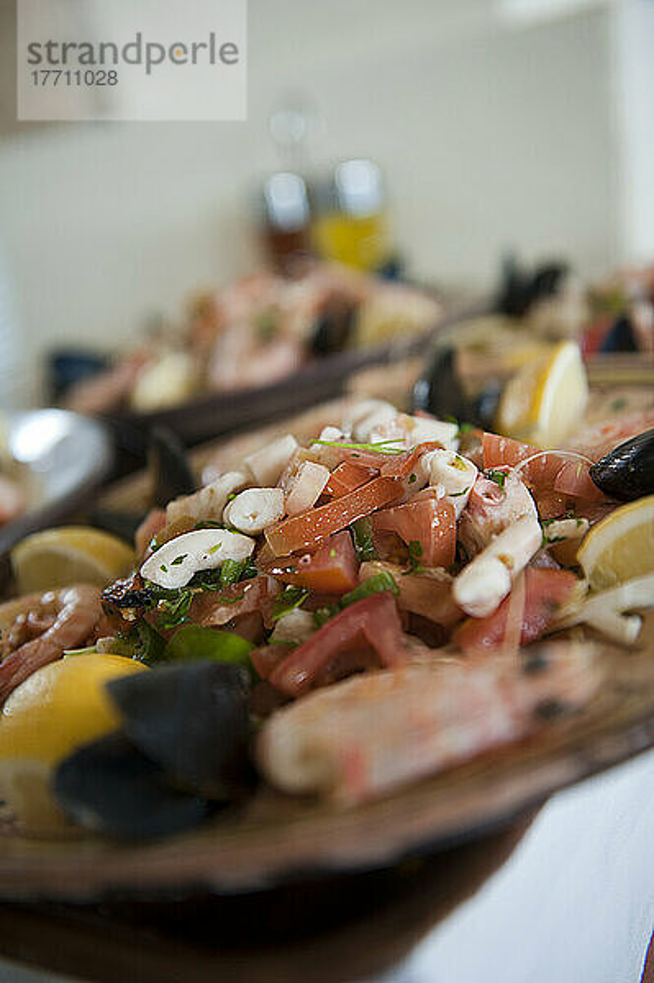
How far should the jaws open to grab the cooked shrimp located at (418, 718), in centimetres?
3.2
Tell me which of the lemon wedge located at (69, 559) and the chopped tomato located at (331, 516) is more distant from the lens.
lemon wedge
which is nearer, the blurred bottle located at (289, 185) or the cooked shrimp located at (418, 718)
cooked shrimp
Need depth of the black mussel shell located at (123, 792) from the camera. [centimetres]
43.4
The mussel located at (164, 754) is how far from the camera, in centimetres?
43.2
